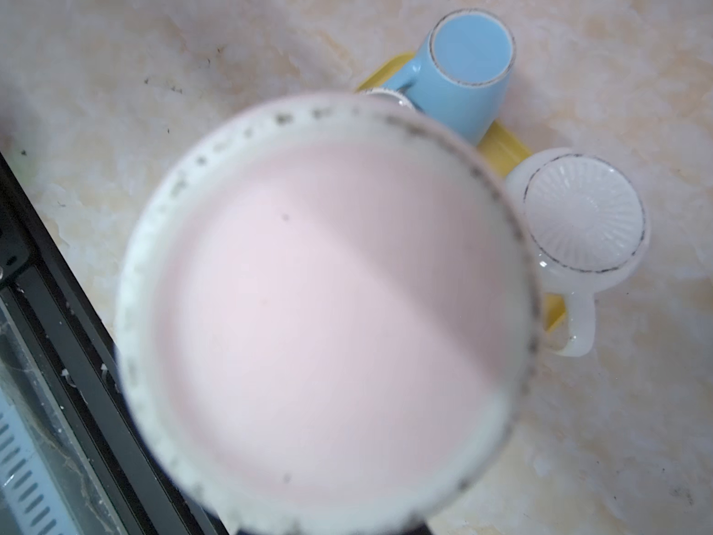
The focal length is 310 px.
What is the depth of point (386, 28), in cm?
33.7
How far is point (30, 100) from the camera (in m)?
0.342
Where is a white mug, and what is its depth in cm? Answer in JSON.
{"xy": [578, 201], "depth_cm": 19.8}
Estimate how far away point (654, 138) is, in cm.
29.6
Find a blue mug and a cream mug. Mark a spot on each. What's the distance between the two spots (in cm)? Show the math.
Blue mug: at (452, 79), depth ≈ 20.1 cm
Cream mug: at (309, 440), depth ≈ 6.2 cm
Difference in the image plane ≈ 16.2 cm
Depth difference = 20.1 - 6.2 = 13.9 cm
Distance = √(difference in the image plane² + depth difference²) = √(16.2² + 13.9²) = 21.3 cm
